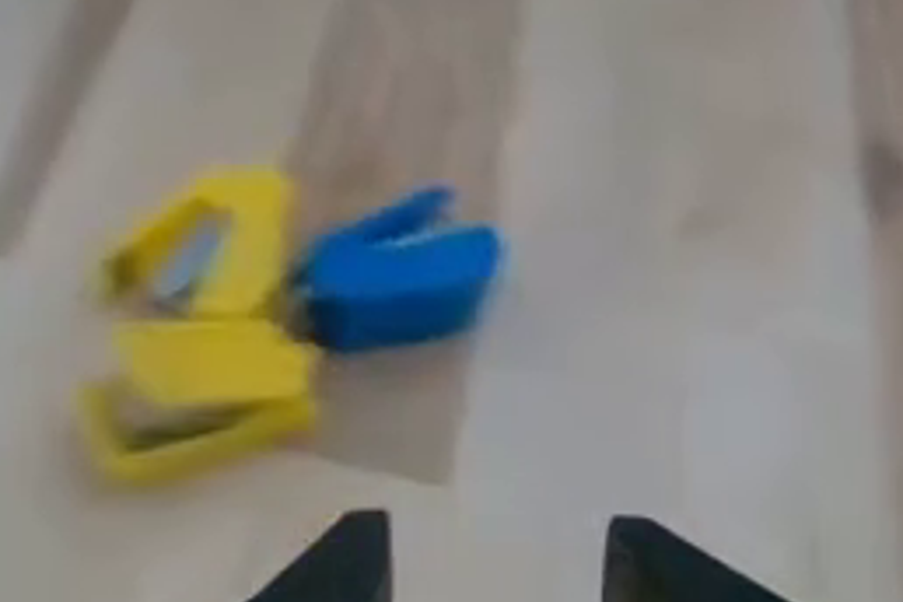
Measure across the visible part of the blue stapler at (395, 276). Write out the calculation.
Actual span ≈ 2.7 cm
Endpoints: (367, 213), (425, 341)
Apparent span = √((425 − 367)² + (341 − 213)²) = 141 px
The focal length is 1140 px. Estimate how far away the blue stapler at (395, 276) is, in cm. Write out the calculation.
Depth = focal length × actual span / apparent span = 1140 × 2.7 / 141 = 21.8 cm
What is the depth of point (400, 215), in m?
0.219
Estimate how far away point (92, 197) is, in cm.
22.8
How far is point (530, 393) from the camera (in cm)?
22.2
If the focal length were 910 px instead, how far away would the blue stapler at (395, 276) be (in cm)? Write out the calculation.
Depth = focal length × actual span / apparent span = 910 × 2.7 / 141 = 17.4 cm
